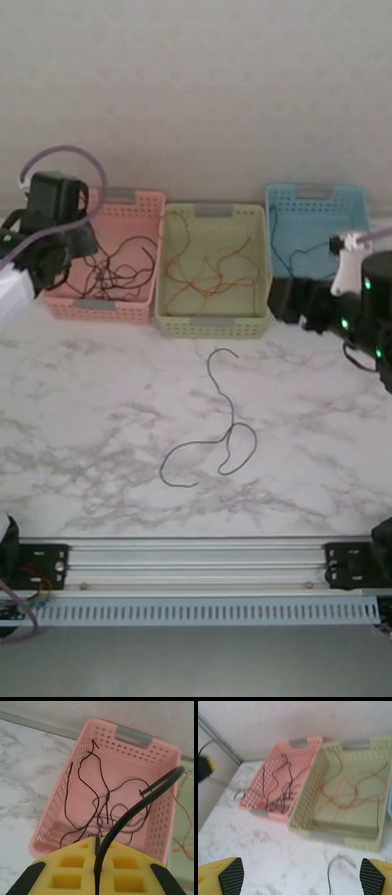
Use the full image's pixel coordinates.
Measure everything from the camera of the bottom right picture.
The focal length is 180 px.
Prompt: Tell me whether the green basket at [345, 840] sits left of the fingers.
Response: no

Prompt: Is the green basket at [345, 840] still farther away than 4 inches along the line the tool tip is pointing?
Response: yes

